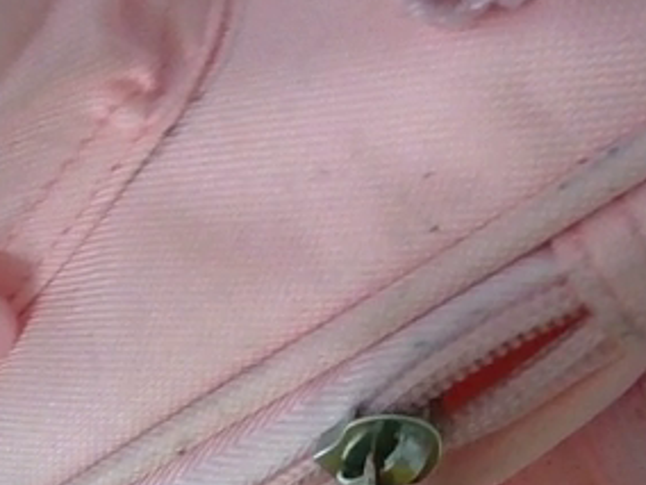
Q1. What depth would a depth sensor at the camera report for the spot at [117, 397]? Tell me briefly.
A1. Somewhere near 103 millimetres.

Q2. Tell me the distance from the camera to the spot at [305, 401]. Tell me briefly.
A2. 90 millimetres from the camera.

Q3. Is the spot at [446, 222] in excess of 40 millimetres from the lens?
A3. yes

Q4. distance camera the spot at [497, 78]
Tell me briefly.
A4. Depth: 82 millimetres.

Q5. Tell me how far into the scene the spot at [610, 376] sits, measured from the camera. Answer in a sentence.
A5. The depth is 86 millimetres.

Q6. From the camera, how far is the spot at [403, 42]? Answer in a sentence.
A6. That's 89 millimetres.

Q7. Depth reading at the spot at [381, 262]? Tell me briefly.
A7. Estimated at 87 millimetres.

